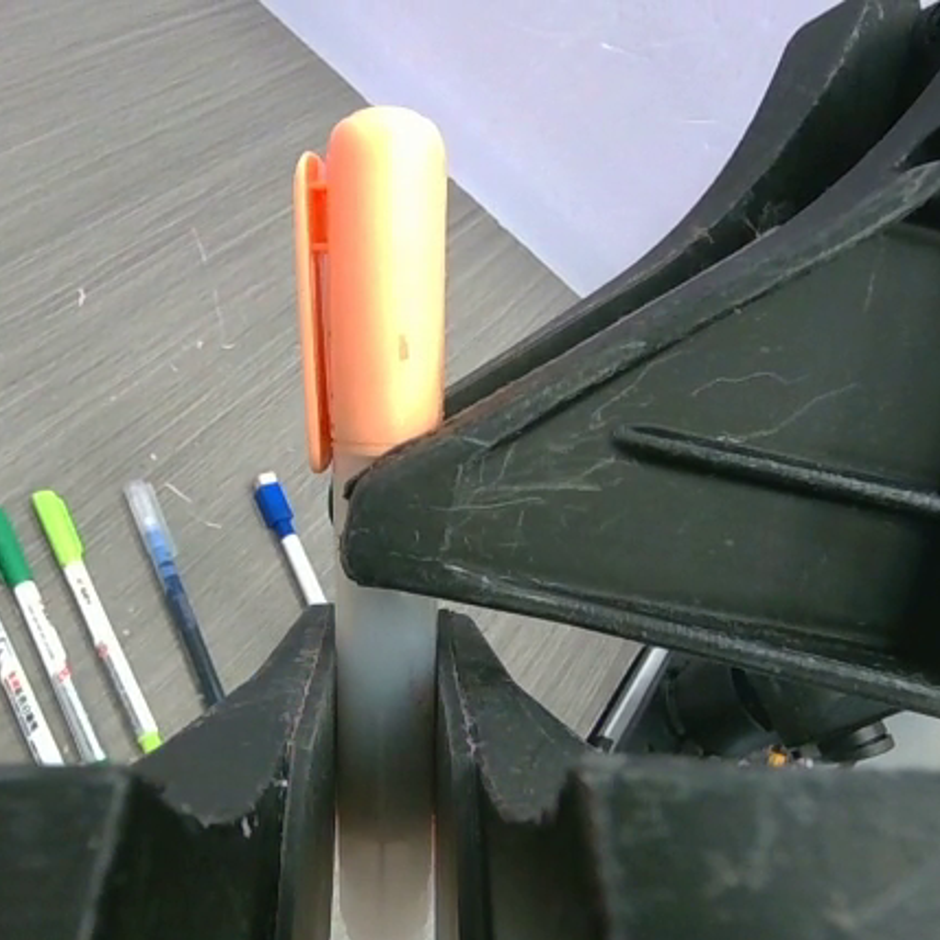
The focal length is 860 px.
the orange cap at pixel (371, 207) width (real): 1.9 cm
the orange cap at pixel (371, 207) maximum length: 4.0 cm
